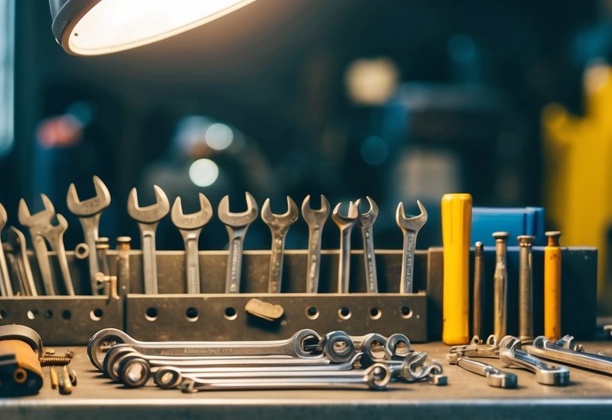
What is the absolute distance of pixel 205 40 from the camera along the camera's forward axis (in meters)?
6.62

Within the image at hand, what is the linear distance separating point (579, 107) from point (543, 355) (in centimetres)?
402

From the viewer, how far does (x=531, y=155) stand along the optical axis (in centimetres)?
544

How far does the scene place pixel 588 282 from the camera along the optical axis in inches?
65.1

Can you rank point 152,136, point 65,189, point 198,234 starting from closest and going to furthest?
point 198,234 < point 65,189 < point 152,136

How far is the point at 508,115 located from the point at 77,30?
4.40 metres

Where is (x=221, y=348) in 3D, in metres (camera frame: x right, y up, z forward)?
(-0.12, -0.20, 1.45)

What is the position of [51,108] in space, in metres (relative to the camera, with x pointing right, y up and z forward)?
(-1.52, 0.60, 5.92)

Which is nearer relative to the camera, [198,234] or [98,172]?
[198,234]

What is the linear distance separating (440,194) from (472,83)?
886 millimetres

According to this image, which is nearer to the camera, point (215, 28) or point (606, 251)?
point (606, 251)

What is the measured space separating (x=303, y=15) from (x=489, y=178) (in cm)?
205

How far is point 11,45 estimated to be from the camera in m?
5.62

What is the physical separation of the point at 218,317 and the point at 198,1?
1.59 feet

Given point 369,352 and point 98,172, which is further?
point 98,172

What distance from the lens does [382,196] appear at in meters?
5.69

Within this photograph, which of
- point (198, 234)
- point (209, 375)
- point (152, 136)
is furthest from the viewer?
point (152, 136)

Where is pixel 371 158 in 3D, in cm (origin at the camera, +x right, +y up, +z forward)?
(39, 31, 587)

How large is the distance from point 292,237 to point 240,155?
1.30 meters

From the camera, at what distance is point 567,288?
166 centimetres

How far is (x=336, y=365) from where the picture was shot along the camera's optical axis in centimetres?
140

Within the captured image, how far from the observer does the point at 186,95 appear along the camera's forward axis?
6599mm

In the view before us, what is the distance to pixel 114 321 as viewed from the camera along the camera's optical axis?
1554 mm
